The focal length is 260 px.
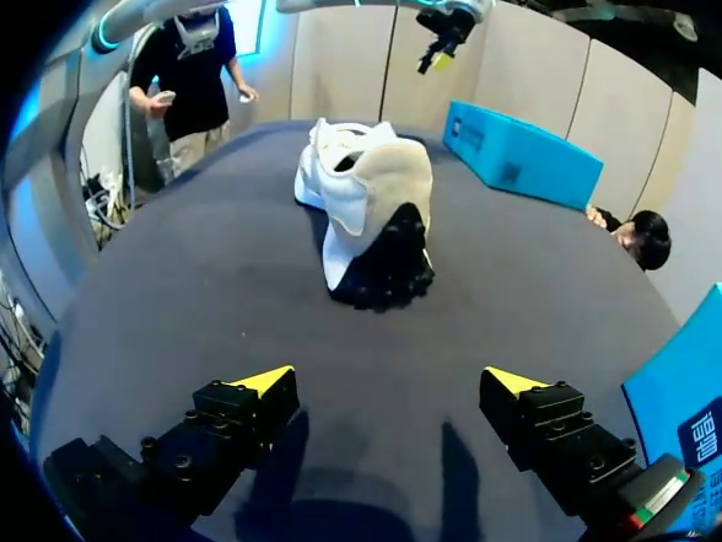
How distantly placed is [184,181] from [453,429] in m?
0.56

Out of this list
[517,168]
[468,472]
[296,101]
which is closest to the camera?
[468,472]

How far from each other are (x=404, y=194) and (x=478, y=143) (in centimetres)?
44.1

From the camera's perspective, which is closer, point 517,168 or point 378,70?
point 517,168

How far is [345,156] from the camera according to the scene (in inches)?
8.25

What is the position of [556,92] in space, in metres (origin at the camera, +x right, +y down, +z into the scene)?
(1.382, -1.352, 1.142)

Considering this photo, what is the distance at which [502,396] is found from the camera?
0.08m

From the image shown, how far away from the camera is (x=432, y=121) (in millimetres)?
1572

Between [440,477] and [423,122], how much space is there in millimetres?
1922

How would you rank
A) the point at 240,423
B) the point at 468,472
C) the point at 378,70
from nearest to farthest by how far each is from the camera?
the point at 240,423 < the point at 468,472 < the point at 378,70

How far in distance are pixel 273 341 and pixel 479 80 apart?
206.7 centimetres

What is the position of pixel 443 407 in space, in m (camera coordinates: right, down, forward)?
(0.051, 0.088, 0.143)

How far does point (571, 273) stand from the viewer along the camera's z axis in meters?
0.26

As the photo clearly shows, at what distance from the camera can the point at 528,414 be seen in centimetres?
6.1

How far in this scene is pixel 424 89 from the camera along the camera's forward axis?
55.76 inches

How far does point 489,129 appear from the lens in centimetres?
41.5

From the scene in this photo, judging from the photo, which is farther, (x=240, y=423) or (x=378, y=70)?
(x=378, y=70)

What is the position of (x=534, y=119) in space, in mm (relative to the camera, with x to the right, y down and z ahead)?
(1261, -1165, 1371)

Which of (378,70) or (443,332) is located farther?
(378,70)

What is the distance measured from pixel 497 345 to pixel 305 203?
0.893ft

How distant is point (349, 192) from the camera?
167 millimetres

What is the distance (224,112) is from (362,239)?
1.32m

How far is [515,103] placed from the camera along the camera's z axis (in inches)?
53.62
